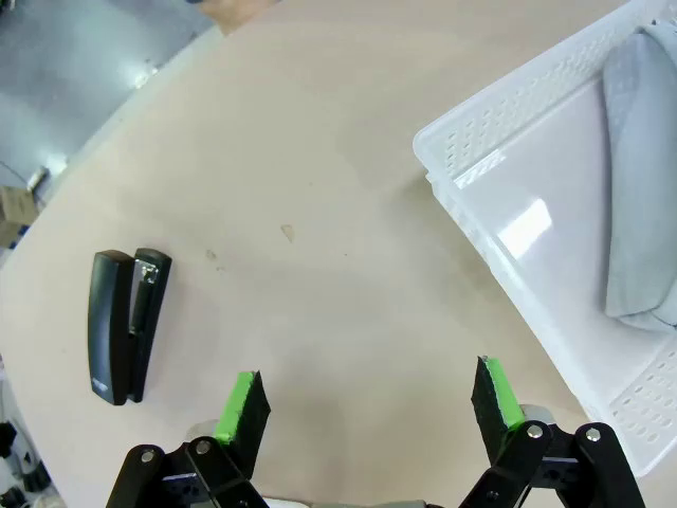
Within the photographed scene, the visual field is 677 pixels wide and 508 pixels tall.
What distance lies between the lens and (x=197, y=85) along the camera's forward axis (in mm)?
284

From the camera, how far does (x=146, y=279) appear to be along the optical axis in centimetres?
26.4

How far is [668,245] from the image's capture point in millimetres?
201

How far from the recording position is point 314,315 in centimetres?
24.8

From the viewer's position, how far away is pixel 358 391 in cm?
23.8

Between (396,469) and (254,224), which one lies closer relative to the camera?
(396,469)

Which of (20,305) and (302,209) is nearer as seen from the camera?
(302,209)

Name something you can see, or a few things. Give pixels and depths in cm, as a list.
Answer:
- black stapler (126, 326): 23.7 cm

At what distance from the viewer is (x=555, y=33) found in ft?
0.780

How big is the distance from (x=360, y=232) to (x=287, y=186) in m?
0.062

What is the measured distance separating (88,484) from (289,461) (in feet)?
0.736

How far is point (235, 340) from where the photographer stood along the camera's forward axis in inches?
10.05

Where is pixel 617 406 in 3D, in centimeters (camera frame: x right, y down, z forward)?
(17.9, 8.8, 19.7)

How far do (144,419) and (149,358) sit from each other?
5.2cm

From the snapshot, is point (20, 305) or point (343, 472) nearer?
point (343, 472)

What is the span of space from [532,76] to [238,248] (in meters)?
0.218

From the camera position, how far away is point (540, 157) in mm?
232

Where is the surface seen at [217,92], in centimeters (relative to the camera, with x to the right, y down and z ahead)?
(-10.7, -14.9, 28.0)
